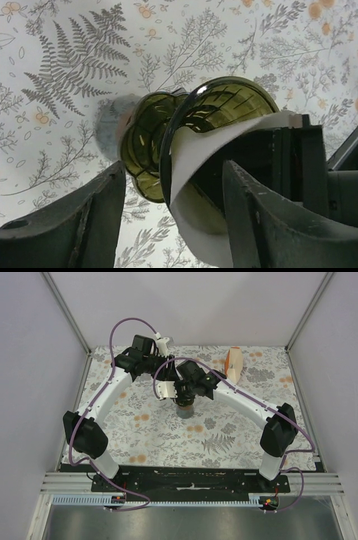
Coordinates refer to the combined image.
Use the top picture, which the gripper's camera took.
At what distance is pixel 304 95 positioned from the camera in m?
0.502

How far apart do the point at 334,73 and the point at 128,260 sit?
1.513ft

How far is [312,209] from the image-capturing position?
13.3cm

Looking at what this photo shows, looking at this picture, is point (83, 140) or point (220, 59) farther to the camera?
point (220, 59)

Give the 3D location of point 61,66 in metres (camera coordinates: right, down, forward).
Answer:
(-0.135, -0.077, 0.338)

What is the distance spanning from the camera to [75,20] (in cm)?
34.1

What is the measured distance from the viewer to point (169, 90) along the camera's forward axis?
0.396 m

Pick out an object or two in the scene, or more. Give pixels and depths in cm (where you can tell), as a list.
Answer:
- olive-green dripper (158,144)
- white coffee filter (186,157): 18.6 cm

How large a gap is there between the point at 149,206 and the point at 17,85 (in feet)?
0.702

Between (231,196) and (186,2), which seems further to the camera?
(186,2)

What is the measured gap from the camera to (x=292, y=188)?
155 mm

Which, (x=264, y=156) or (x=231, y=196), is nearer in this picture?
(x=231, y=196)

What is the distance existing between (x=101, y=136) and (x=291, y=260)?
32.2cm

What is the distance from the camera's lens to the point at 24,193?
12.96 inches

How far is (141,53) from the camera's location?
377mm

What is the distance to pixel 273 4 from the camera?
1.522 ft

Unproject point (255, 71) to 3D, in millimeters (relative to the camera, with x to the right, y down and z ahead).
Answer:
(118, -96, 456)

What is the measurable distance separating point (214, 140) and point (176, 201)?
0.144 feet
